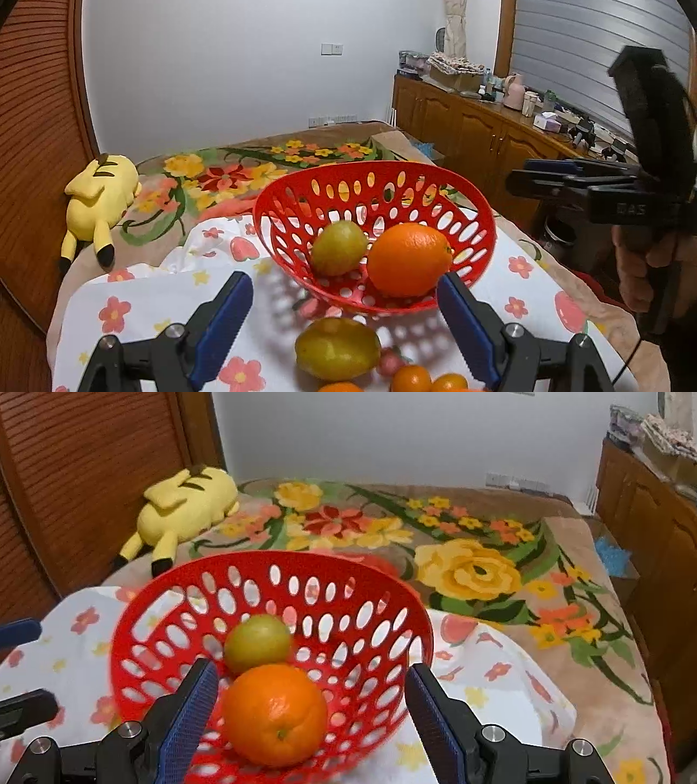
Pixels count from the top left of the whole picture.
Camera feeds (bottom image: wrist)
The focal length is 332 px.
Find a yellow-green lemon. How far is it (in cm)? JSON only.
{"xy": [257, 644], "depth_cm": 28.7}
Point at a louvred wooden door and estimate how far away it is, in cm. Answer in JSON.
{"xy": [50, 410], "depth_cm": 61.8}
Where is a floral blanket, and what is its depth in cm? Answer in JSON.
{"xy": [481, 565], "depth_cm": 86.1}
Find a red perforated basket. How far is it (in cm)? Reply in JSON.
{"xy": [265, 557], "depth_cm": 33.6}
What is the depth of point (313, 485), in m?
1.359
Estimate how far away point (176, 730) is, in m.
0.078
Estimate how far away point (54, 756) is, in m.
0.056
